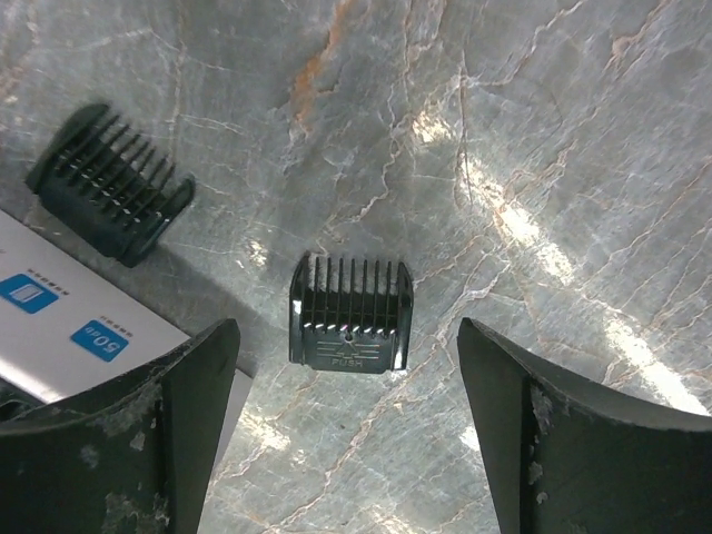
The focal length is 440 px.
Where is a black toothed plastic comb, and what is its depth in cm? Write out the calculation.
Position in the image: (100, 178)
Opposite edges: (72, 229), (145, 141)
Size in pixels = √((145 − 72)² + (229 − 141)²) = 114 px
True size ≈ 4.4 cm
Depth = focal length × true size ÷ size in pixels = 440 × 4.4 ÷ 114 = 17.0 cm
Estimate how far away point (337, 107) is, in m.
0.155
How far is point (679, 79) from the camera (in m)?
0.147
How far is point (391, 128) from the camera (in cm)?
15.7
